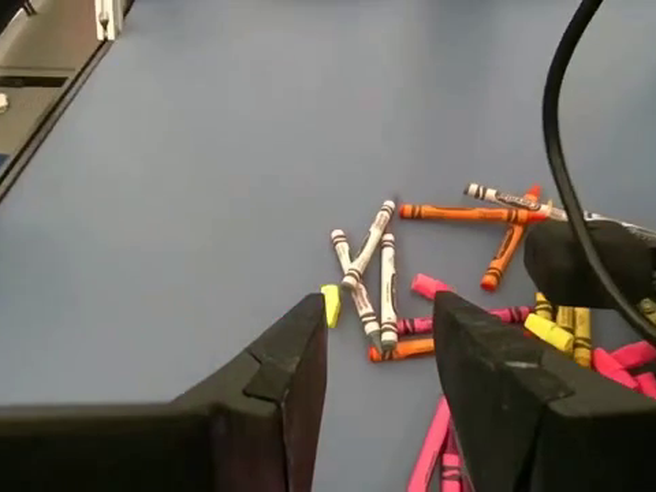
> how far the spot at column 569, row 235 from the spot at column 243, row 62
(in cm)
Straight-line distance, the spot at column 569, row 235 to the spot at column 243, row 62: 35.1 centimetres.
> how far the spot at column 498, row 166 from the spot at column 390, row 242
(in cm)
Straight-line distance, the spot at column 498, row 166 to the spot at column 390, row 242: 10.9 centimetres.
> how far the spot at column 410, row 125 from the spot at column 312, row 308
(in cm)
Straight-line distance, the spot at column 410, row 125 to the spot at column 312, row 308: 29.3 centimetres.
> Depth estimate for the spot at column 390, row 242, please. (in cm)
The distance from the camera to the spot at column 390, row 242 is 28.5 centimetres.
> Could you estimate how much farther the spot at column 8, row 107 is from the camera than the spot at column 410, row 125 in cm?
The additional distance from the camera to the spot at column 8, row 107, beyond the spot at column 410, row 125, is 136.6 centimetres.
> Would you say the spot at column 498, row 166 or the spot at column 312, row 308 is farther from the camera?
Comparing the spot at column 312, row 308 and the spot at column 498, row 166, the more distant object is the spot at column 498, row 166.
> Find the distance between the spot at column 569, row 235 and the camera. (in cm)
Seen from the camera, the spot at column 569, row 235 lies at a depth of 18.9 centimetres.
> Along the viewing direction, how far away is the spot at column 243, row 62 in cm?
Seen from the camera, the spot at column 243, row 62 lies at a depth of 43.1 centimetres.
